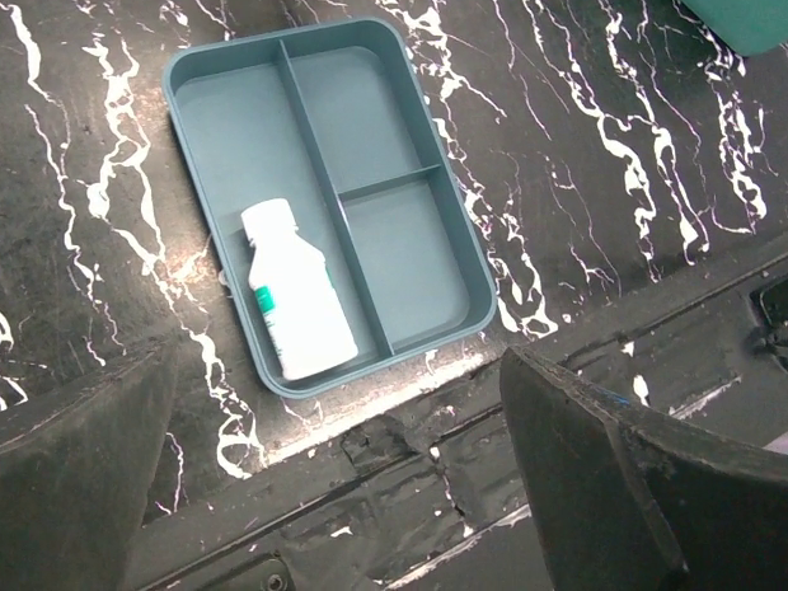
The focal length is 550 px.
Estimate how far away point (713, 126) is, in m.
0.451
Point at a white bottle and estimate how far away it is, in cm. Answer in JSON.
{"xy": [312, 336], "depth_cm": 30.4}
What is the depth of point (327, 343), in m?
0.305
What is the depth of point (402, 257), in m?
0.365
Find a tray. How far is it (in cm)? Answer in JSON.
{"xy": [300, 115], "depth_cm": 35.2}
